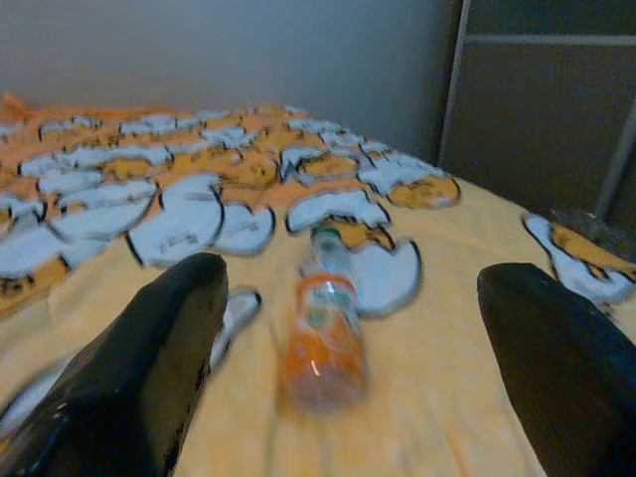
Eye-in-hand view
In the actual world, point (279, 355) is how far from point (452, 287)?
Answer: 17.4 centimeters
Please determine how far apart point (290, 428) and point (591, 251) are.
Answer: 36.3 centimeters
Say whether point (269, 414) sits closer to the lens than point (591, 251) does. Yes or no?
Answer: yes
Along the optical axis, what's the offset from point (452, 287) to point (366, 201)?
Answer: 16.1 centimeters
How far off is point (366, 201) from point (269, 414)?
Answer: 33.0 centimeters
